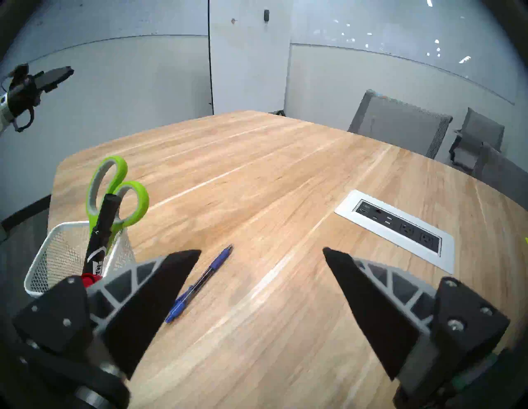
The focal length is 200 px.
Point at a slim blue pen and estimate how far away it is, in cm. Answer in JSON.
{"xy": [199, 282], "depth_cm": 26.3}
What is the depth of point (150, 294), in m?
0.07
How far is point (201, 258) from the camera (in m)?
0.30
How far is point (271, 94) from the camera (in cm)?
259.0
